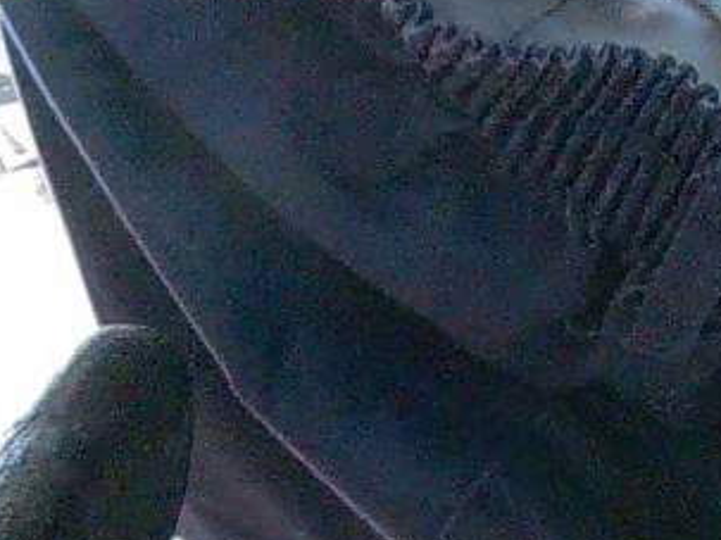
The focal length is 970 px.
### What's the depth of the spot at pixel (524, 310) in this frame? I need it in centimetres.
Looks like 11.5cm.

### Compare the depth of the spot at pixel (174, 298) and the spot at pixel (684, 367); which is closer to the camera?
That's the spot at pixel (684, 367).

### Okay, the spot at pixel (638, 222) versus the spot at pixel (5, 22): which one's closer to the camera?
The spot at pixel (638, 222) is closer.

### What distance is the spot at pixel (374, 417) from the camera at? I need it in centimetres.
About 12.5cm from the camera.

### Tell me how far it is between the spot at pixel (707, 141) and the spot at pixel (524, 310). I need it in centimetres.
Best guess: 3.2cm.

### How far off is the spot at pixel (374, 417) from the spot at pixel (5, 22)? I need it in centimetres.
They're about 6.9cm apart.

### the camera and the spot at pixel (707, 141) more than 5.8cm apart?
Yes

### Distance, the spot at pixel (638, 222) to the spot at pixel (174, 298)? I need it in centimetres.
Estimated: 6.5cm.

